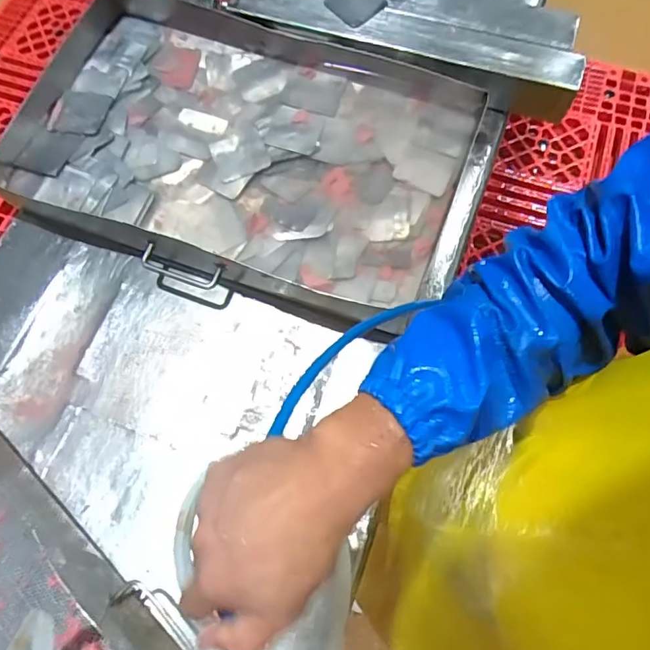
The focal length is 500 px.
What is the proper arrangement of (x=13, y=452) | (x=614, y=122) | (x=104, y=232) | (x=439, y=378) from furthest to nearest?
(x=614, y=122)
(x=104, y=232)
(x=13, y=452)
(x=439, y=378)

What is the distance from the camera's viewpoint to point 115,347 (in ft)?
2.420

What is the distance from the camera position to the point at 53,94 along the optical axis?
81.3cm

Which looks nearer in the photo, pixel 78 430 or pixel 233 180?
pixel 78 430

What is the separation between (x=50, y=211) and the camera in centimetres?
74.1

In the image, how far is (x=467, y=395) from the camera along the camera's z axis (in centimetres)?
30.4

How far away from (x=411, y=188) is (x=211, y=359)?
0.397 metres

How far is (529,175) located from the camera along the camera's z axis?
1.494m

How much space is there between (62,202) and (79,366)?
0.827ft

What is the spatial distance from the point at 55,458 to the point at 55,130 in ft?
1.669

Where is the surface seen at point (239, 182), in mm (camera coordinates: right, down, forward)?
(-132, -220, 771)

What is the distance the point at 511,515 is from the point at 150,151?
729 millimetres

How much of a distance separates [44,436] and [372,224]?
55.4cm

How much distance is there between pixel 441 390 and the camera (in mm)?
306

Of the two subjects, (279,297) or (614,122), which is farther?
(614,122)

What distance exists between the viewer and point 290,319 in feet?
2.475

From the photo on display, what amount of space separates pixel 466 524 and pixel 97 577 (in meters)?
0.440

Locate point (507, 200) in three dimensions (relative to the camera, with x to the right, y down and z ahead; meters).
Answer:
(0.532, -0.364, 1.450)

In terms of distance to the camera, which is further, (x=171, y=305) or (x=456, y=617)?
(x=171, y=305)

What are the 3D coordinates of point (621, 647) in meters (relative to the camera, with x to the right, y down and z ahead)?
(0.141, 0.152, 0.242)

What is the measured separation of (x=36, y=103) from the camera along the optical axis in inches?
31.55

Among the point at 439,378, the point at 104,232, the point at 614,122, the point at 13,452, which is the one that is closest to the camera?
the point at 439,378

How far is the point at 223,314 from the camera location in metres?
0.761
